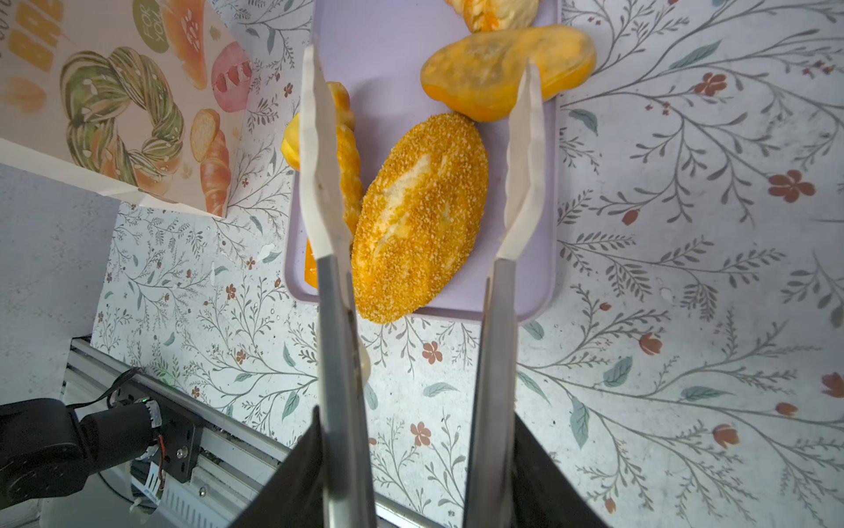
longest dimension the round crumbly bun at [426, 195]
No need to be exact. 16 centimeters
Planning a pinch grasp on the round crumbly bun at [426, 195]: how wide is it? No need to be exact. 9 centimeters
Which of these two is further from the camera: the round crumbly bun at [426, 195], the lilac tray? the lilac tray
